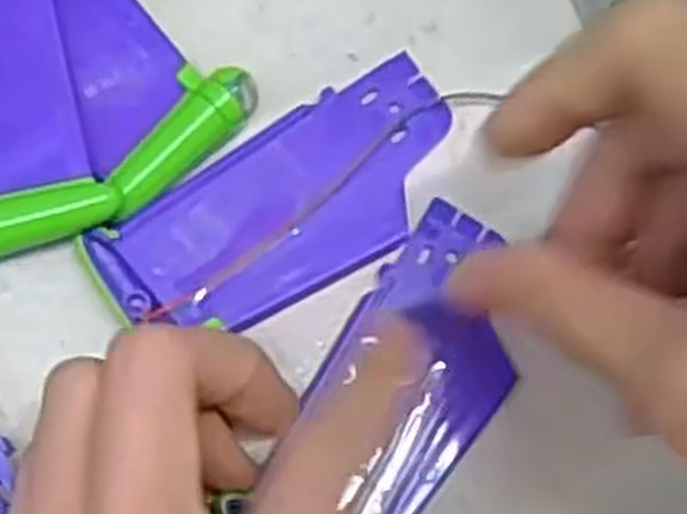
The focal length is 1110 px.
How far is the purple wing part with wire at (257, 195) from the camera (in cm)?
25.3
